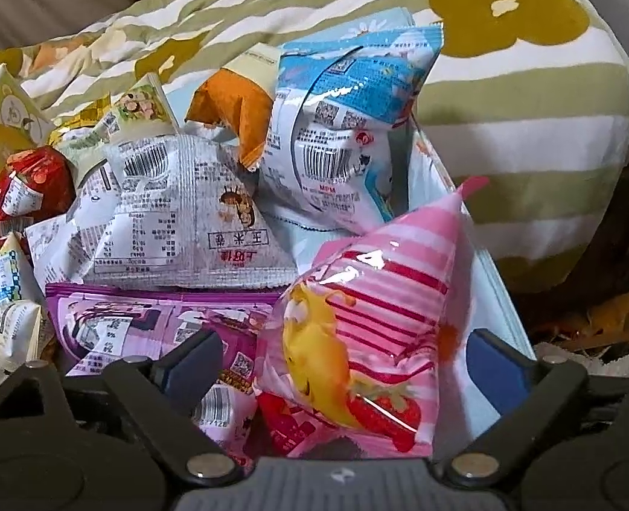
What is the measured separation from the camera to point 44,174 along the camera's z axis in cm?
29.9

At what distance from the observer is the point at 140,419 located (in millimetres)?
71

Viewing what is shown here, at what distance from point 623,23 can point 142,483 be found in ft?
3.46

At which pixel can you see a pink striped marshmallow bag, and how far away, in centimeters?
(384, 315), 13.4 centimeters

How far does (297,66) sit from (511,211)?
429 millimetres

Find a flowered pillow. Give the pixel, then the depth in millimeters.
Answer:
[504, 39], 553 millimeters

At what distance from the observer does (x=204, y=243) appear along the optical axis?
23.8cm

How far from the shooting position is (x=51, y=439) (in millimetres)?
58

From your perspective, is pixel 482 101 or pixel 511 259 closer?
pixel 482 101

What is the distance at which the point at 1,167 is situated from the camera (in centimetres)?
38.1

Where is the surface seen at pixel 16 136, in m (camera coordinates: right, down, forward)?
(-0.337, -0.127, 0.412)

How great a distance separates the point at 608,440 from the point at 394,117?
18.7 cm

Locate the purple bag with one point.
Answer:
(152, 322)

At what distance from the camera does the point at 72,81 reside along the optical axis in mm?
1062

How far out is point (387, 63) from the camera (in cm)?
20.3

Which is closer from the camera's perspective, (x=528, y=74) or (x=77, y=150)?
(x=77, y=150)

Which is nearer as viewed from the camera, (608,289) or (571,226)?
(571,226)

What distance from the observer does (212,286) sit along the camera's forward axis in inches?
9.60

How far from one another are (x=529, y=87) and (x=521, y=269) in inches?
10.48

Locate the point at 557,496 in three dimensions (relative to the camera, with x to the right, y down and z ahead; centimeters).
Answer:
(3.1, 3.2, 4.7)
